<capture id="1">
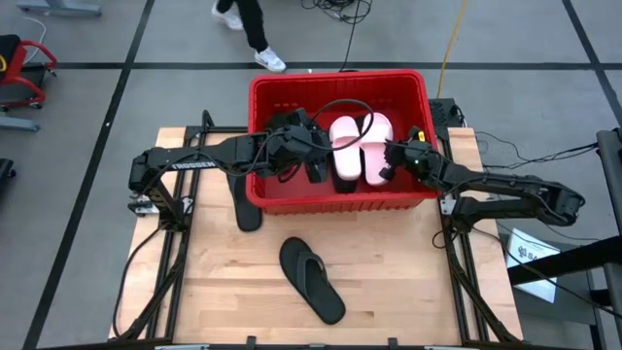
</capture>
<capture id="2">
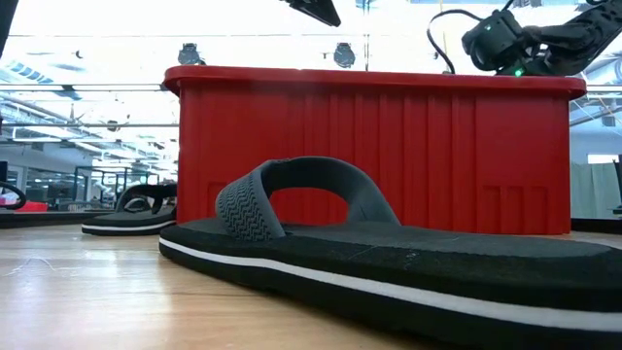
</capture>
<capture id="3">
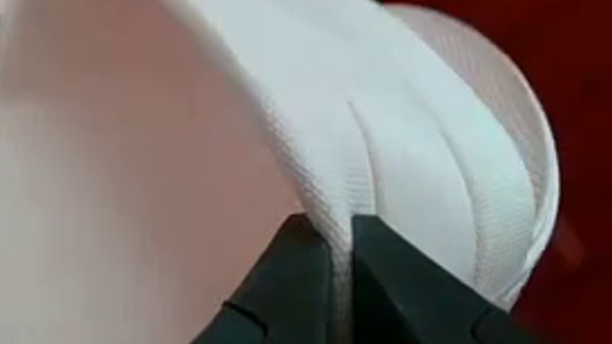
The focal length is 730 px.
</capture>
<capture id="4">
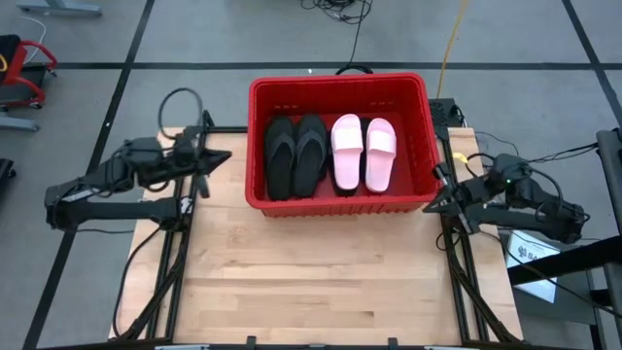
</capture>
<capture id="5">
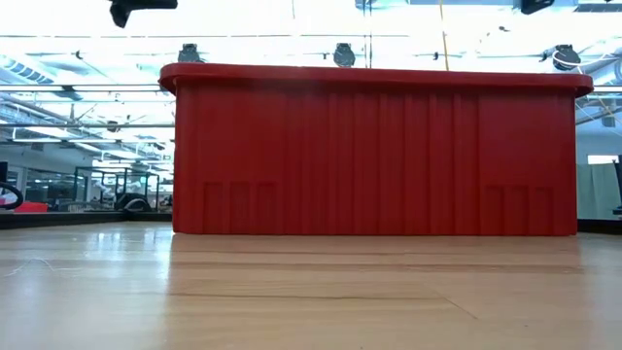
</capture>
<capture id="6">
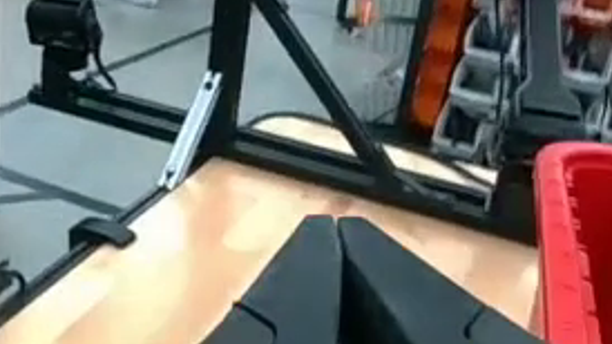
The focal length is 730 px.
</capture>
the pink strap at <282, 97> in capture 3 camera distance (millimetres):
103
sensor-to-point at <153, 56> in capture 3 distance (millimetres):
136
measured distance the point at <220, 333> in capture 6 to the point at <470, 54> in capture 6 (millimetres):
2299
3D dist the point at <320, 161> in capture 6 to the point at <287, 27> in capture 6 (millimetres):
170
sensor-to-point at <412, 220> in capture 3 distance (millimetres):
118
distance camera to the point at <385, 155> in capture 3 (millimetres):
114
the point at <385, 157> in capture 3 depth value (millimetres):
114
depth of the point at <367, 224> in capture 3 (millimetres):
100
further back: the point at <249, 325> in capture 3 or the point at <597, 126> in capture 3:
point at <597, 126> in capture 3
